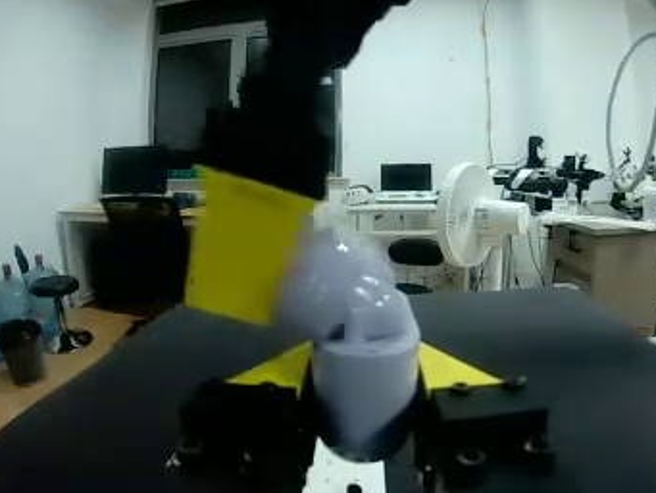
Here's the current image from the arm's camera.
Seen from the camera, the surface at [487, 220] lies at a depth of 1.11 m.
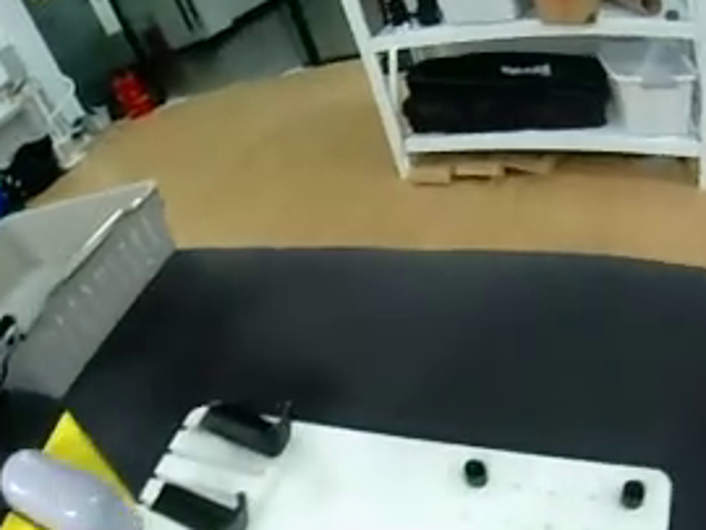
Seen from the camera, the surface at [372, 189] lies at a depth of 2.11 m.
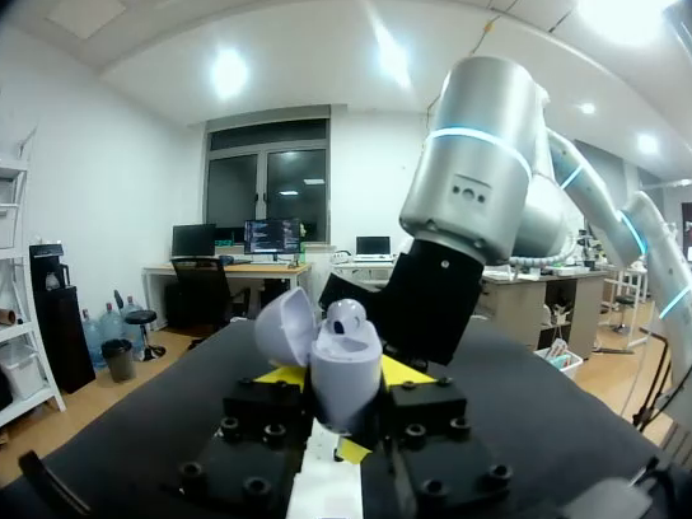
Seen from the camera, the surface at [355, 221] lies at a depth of 2.86 m.
